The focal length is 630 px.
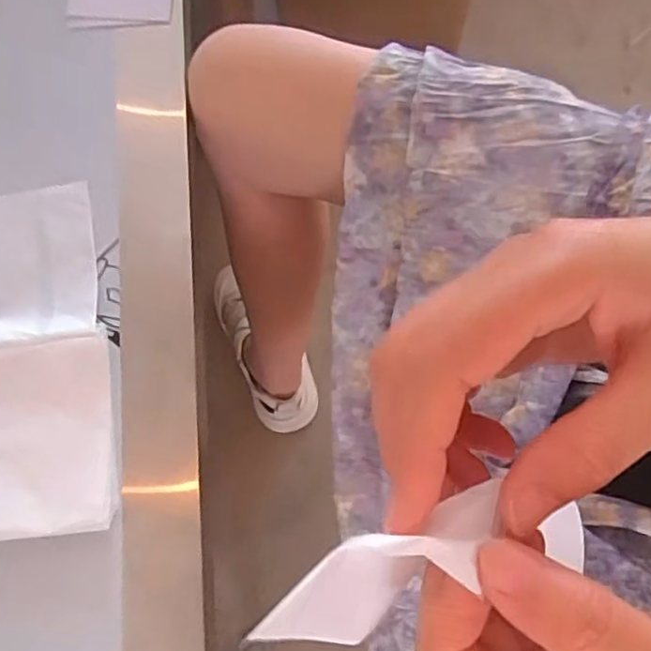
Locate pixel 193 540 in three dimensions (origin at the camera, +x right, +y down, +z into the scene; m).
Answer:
(-0.089, 0.146, 0.421)

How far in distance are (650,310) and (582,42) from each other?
4.190 feet

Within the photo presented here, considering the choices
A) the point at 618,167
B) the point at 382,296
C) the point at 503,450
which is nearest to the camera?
the point at 503,450

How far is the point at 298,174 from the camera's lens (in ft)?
1.639

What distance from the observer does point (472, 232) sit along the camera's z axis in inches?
15.41

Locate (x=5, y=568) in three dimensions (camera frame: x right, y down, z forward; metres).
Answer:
(-0.204, 0.156, 0.401)

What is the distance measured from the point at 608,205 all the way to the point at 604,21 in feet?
3.505

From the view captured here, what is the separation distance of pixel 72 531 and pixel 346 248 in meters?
0.259

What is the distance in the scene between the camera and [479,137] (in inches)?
15.31

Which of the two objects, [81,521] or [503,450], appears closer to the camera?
[503,450]

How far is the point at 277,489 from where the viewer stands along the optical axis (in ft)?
2.697

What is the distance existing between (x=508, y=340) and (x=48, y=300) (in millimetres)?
384

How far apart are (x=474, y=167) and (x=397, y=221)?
0.068 m

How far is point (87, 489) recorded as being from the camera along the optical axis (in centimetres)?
40.0

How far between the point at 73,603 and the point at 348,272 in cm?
28.2

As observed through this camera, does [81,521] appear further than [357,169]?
No

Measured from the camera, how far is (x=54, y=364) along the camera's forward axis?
1.408ft

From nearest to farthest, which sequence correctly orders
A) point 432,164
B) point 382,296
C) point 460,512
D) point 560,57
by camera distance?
point 460,512, point 432,164, point 382,296, point 560,57

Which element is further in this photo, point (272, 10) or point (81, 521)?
point (272, 10)

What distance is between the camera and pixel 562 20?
1.224m

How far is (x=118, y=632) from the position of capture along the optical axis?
388 millimetres

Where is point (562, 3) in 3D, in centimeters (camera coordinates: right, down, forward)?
(44.7, -60.2, 121.5)

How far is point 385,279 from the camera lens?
439 millimetres
